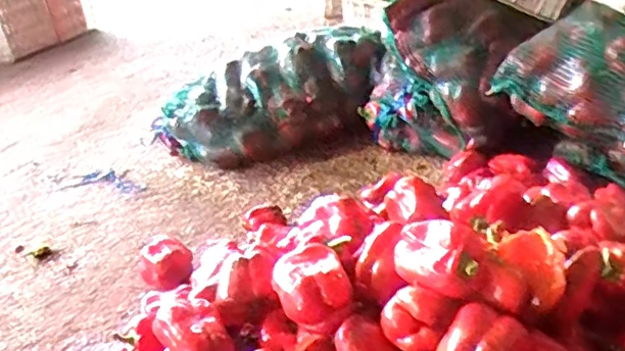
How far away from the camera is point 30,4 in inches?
93.34

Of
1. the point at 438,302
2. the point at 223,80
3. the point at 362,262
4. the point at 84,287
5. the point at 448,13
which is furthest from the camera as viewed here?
the point at 223,80

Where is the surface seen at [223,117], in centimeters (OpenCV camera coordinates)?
(-24.8, -16.0, 163.8)

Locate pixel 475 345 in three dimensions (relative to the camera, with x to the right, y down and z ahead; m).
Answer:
(0.185, 0.193, 0.672)

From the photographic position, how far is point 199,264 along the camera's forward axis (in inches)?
48.38

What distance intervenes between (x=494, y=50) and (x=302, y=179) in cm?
59.4

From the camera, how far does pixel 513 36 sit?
1469 millimetres

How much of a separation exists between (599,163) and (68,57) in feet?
6.465

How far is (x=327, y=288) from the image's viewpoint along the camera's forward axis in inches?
30.78

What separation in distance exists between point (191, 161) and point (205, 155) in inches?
2.08

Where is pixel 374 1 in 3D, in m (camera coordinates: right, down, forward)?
(0.214, -0.604, 2.049)

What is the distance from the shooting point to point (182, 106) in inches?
65.01

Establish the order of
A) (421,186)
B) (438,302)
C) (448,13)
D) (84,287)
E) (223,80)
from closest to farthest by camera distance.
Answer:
1. (438,302)
2. (421,186)
3. (84,287)
4. (448,13)
5. (223,80)

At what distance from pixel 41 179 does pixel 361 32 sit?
1.058 m

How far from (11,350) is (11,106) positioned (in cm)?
124.1

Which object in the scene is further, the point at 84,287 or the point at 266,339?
the point at 84,287

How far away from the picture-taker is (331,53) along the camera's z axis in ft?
5.682

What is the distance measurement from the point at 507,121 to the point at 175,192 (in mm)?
862

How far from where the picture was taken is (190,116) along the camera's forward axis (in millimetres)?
1644

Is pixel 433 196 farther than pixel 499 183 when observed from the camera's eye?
Yes

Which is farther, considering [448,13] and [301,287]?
[448,13]

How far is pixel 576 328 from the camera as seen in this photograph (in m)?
0.790

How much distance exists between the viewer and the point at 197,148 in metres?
1.648
